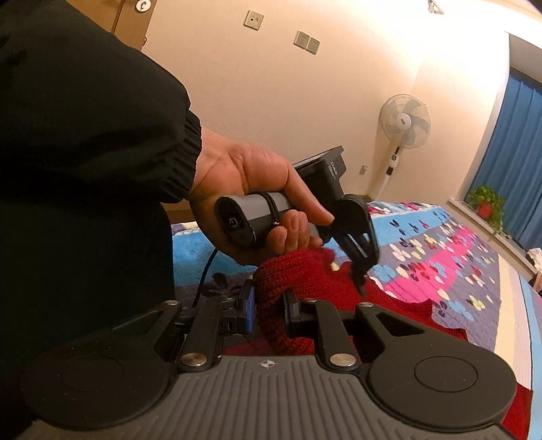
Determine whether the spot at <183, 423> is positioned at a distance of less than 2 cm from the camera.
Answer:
no
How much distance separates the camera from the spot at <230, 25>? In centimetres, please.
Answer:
88.9 cm
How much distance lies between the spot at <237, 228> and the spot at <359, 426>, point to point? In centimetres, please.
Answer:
18.3 cm
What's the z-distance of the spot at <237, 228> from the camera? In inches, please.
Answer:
8.2 in
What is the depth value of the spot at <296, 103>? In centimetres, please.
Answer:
135.6 cm
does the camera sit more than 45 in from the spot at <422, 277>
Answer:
no
